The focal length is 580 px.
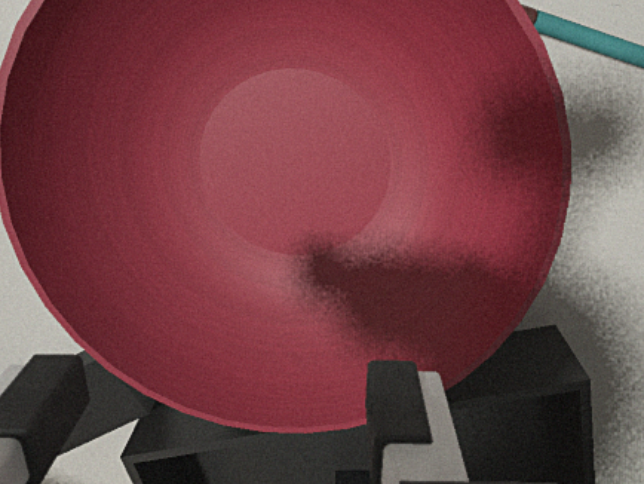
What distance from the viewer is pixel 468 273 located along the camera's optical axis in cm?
23.4

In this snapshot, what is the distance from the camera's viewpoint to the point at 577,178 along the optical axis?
0.811ft

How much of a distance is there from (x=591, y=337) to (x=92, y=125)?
0.242m

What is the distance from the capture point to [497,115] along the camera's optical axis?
0.685 feet

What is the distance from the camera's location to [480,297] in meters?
0.228

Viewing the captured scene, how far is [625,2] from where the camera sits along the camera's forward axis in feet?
0.722

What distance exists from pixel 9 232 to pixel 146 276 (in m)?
0.057

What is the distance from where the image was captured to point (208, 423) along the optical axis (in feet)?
0.876

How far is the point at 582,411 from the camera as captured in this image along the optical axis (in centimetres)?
24.1

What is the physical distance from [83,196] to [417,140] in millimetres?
134

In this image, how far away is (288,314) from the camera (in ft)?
0.861

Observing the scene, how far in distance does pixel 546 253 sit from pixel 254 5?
13.8 centimetres

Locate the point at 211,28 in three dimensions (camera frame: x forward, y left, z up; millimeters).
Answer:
(219, 41, 79)

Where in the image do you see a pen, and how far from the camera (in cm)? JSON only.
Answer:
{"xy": [618, 48], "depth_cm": 21.9}

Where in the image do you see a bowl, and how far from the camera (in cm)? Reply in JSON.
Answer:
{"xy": [281, 178], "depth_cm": 24.8}

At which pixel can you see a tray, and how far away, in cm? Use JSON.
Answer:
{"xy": [306, 466], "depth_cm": 31.2}

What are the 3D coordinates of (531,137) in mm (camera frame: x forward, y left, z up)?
(200, -73, 36)
